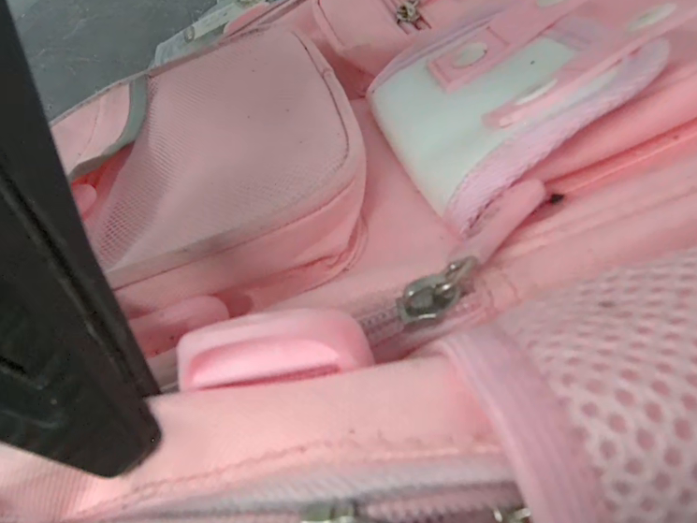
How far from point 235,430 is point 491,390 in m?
0.038

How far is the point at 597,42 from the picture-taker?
0.562 ft

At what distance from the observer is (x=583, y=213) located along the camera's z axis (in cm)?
13.3

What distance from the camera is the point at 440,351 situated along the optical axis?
0.090m

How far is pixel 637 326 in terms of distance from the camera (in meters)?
0.082

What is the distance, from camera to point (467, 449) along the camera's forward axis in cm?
8.1

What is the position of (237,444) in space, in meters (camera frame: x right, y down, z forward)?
(-0.016, 0.025, 0.092)

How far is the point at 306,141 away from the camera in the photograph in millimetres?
179

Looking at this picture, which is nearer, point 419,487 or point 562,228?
point 419,487

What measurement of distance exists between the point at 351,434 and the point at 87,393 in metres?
0.044

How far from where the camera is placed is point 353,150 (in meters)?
0.171

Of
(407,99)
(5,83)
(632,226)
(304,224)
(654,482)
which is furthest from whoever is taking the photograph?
(407,99)

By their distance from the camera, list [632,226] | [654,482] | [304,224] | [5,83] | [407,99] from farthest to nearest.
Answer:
[407,99], [304,224], [632,226], [5,83], [654,482]

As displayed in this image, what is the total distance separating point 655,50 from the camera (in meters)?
0.154

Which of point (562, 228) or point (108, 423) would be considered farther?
point (562, 228)

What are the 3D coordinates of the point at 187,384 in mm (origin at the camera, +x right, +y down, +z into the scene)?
(-27, 19, 105)

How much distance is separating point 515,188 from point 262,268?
6.4 centimetres

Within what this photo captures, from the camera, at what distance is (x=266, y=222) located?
0.157 metres

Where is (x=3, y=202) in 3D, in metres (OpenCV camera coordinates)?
(-0.051, -0.008, 0.091)

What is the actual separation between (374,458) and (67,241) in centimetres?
5.9

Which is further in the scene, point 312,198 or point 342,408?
point 312,198

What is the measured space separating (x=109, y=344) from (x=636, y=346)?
81 mm
